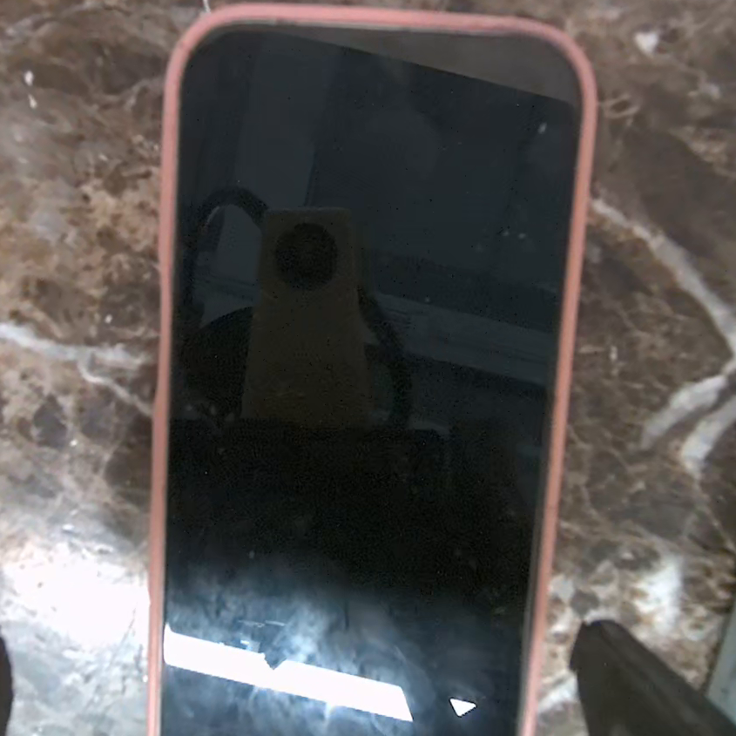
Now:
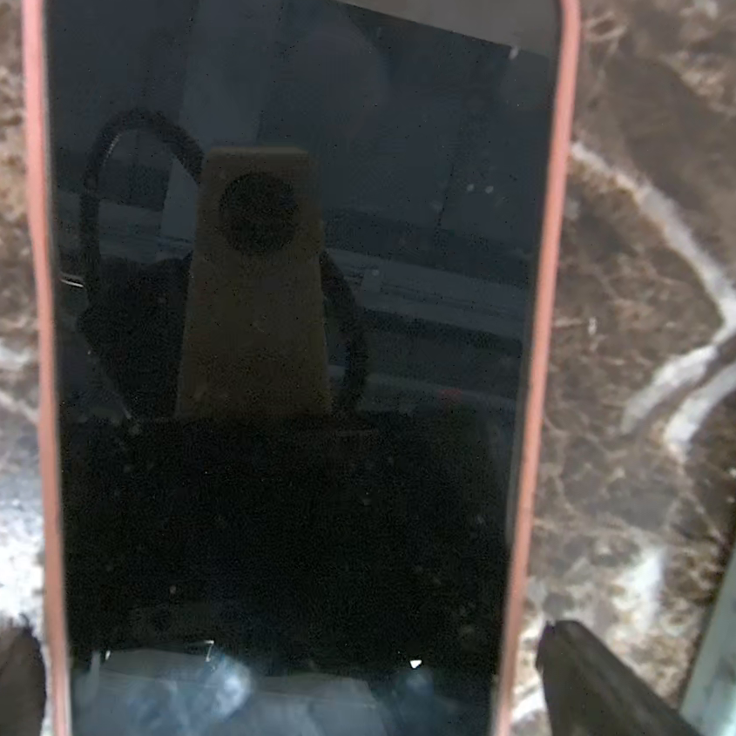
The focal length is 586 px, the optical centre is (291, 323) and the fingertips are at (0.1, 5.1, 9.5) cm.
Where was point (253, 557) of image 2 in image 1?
[318, 535]
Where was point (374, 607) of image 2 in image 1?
[419, 585]
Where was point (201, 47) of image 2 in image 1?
[293, 121]
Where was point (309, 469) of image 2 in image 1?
[366, 463]
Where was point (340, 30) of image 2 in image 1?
[402, 108]
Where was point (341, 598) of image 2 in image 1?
[391, 575]
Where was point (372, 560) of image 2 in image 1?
[417, 544]
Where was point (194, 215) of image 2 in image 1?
[255, 256]
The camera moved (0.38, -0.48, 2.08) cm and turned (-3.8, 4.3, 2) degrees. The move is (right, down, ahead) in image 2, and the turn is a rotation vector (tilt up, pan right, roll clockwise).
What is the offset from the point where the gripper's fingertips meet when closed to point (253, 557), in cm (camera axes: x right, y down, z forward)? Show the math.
Same point in image 1: (318, 535)
Lens distortion: small
Corrected for the turn = (318, 535) rotated by (3.8, -4.3, -2) degrees = (280, 492)
Disparity in y = 492 − 557 = -65 px
Pixels from centre = 492 − 323 = 169 px
Depth = (focal length × move down − pixels from centre × move ahead) ÷ disparity = (586 × (-0.48) − 169 × 2.08) ÷ (-65) = (-281.28 − 351.52) ÷ (-65) = -632.8 ÷ (-65) = 9.7 cm
Right of the camera ≈ -0.6 cm
Down from the camera ≈ 3.6 cm
From the fingertips = (right, down, depth) − fingertips = (-0.6, 3.6, 9.7) − (0.1, 5.1, 9.5) = (-0.7, -1.5, 0.2) cm
Would the fingertips close on that exact spot? maybe
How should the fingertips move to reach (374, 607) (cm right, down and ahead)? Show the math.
Same point in image 1: (419, 585)
Lens distortion: small
Corrected for the turn = (419, 585) rotated by (3.8, -4.3, -2) degrees = (379, 533)
Disparity in y = 533 − 607 = -74 px
Pixels from centre = 533 − 323 = 210 px
Depth = (focal length × move down − pixels from centre × move ahead) ÷ disparity = (586 × (-0.48) − 210 × 2.08) ÷ (-74) = (-281.28 − 436.8) ÷ (-74) = -718.08 ÷ (-74) = 9.7 cm
Right of the camera ≈ 1.4 cm
Down from the camera ≈ 4.4 cm
From the fingertips = (right, down, depth) − fingertips = (1.4, 4.4, 9.7) − (0.1, 5.1, 9.5) = (1.3, -0.7, 0.2) cm
Would the fingertips close on that exact spot? yes
